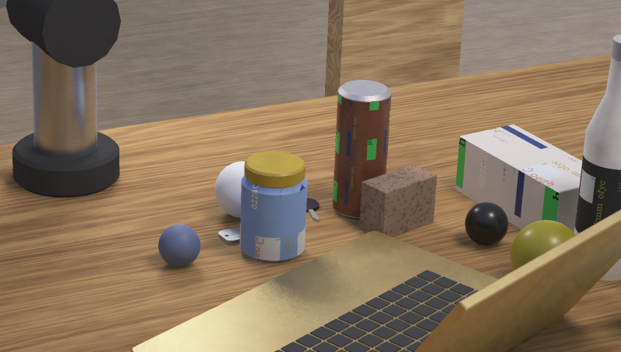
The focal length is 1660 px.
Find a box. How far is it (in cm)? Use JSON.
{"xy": [398, 201], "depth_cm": 163.3}
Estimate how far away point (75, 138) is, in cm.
170.0
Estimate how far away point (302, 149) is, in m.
1.841
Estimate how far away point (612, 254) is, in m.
1.396
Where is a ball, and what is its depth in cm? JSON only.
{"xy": [486, 224], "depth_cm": 161.3}
